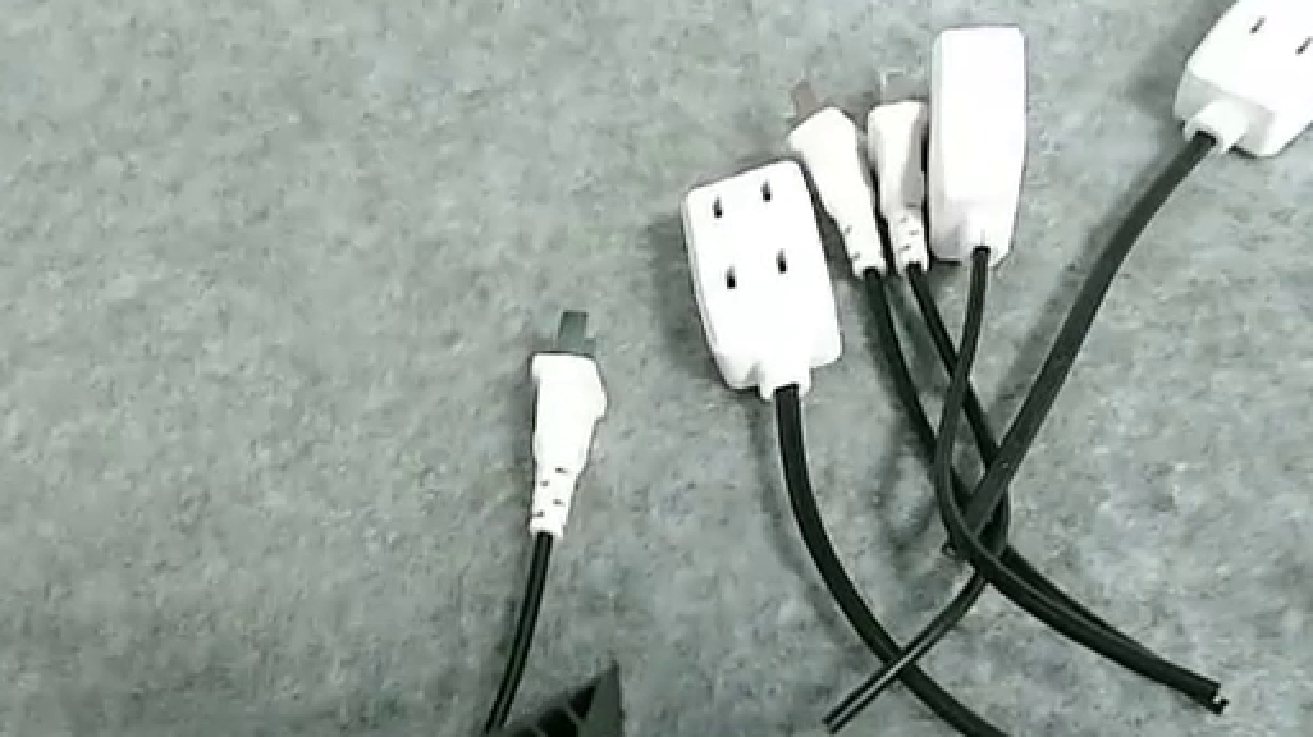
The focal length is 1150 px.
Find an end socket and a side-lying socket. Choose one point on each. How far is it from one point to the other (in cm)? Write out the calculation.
End socket: pixel (1288, 11), depth ≈ 26.9 cm
Side-lying socket: pixel (978, 108), depth ≈ 25.5 cm
Gap across the image ≈ 8.1 cm
Depth gap = 26.9 - 25.5 = 1.4 cm
Distance = sqrt(gap across the image^2 + depth gap^2) = sqrt(8.1^2 + 1.4^2) = 8.2 cm
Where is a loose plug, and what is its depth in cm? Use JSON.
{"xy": [561, 408], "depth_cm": 25.0}
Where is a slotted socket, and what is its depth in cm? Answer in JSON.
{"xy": [758, 277], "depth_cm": 25.5}
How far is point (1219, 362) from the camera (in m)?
0.251
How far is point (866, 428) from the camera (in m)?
0.257
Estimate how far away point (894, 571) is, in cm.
24.0
